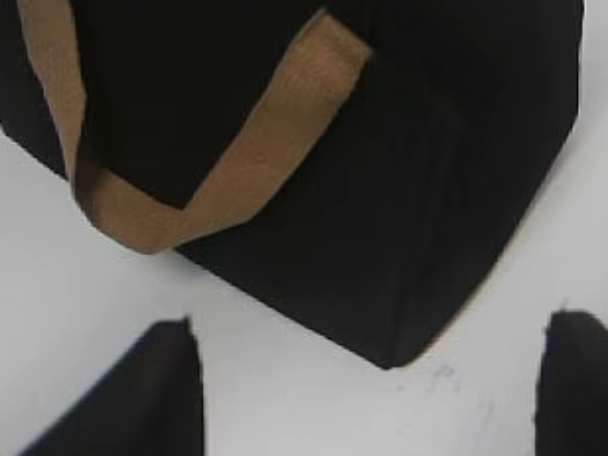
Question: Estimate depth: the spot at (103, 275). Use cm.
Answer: 48.5 centimetres

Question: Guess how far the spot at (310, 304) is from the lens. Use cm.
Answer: 44.1 centimetres

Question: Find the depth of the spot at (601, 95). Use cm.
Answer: 49.4 centimetres

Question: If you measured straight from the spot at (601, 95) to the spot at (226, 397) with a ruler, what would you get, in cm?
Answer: 24.4 centimetres

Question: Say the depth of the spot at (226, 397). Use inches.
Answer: 18.1 inches

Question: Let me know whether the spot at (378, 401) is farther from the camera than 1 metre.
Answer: nope

